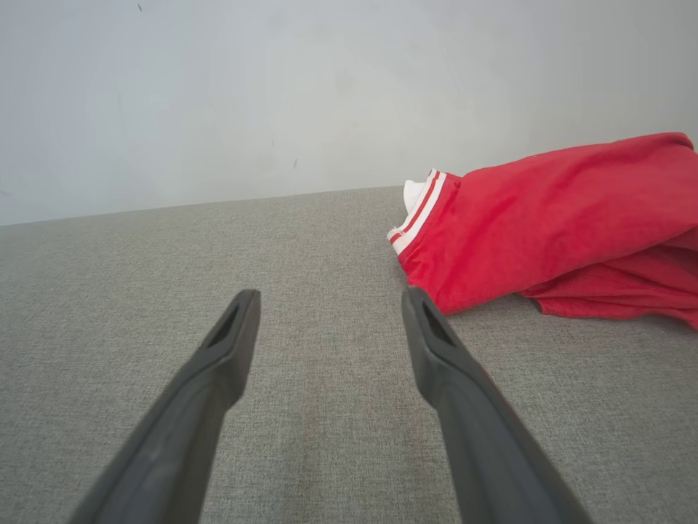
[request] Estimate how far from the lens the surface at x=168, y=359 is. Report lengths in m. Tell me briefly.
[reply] Measured from the camera, the surface at x=168, y=359 is 0.215 meters away.
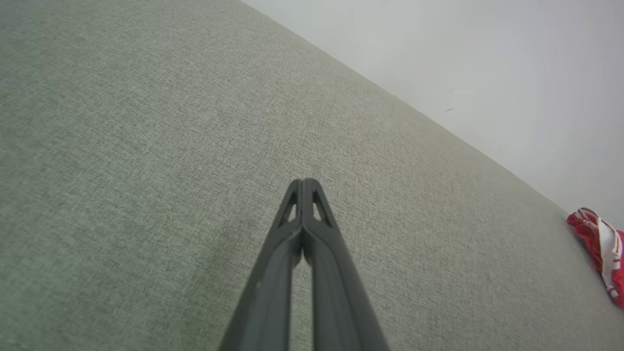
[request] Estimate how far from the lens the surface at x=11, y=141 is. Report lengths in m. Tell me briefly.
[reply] Measured from the camera, the surface at x=11, y=141 is 0.119 meters away.
